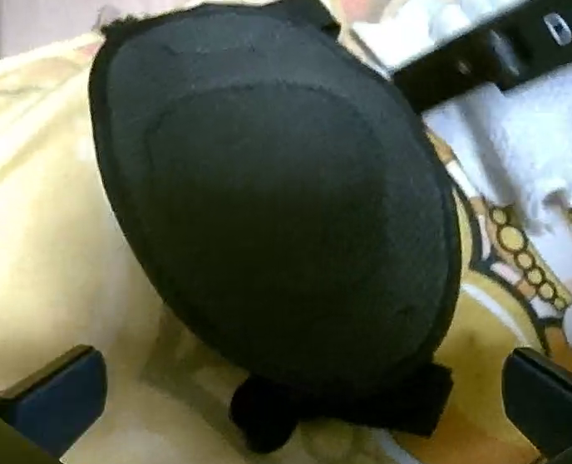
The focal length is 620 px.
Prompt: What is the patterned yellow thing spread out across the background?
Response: A printed cloth

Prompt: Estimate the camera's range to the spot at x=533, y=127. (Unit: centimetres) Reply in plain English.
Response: The spot at x=533, y=127 sits about 18.9 cm away.

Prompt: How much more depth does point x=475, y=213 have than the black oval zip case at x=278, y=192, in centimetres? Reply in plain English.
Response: by 3.9 cm

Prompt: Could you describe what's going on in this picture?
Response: A large black, oval, padded-looking fabric item with straps or tabs at its ends lies on a yellow cloth with a colorful print. Something white and soft-looking sits at the upper right with a black strip-like object across it, and dark gripper tips show at the lower left and right edges.

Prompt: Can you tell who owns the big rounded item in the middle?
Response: No, the photo doesn't show that.

